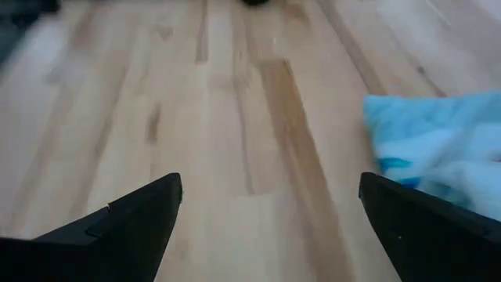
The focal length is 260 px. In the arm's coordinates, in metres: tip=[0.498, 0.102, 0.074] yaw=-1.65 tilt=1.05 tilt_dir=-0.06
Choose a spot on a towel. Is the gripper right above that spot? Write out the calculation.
Towel: at (438, 157)
Where the gripper would land: (271, 252)
Offset right in the picture ~ 0.134 m
Offset up in the picture ~ 0.064 m
Picture right, in the arm's axes = (cos(yaw), sin(yaw)) = (cos(-1.65), sin(-1.65)) = (-0.079, -0.997)
Picture up, in the arm's axes = (-sin(yaw), cos(yaw)) = (0.997, -0.079)
Move = offset right * picture right + offset up * picture up = 0.134 * (-0.079, -0.997) + 0.064 * (0.997, -0.079) = (0.053, -0.139) m
Goal = tip + move = (0.498, 0.102) + (0.053, -0.139) = (0.551, -0.037) m
Distance to move = sqrt(0.053**2 + (-0.139)**2) = 0.149 m
Lined up (within 0.02 m)? 0.149 >= 0.02, so no
